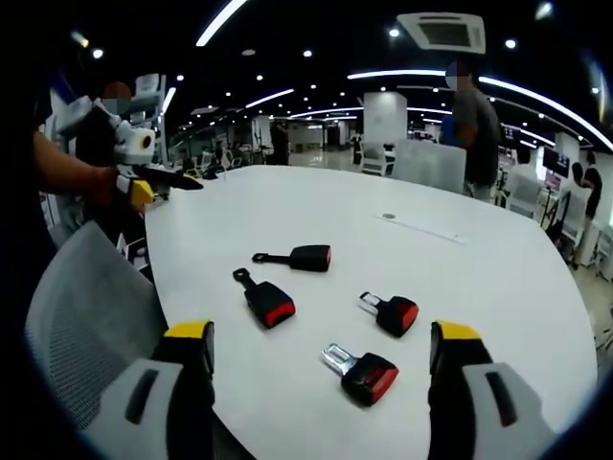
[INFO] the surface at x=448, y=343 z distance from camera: 7.3 cm
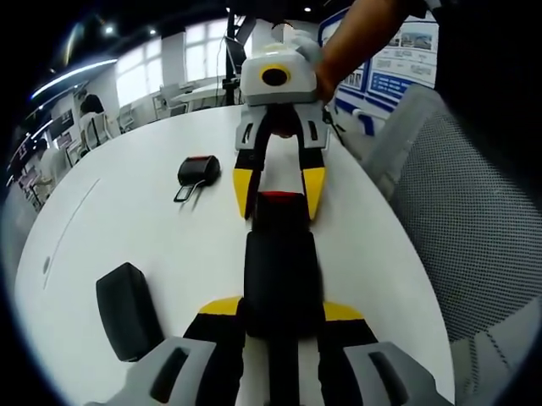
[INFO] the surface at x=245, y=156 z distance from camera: 17.3 cm
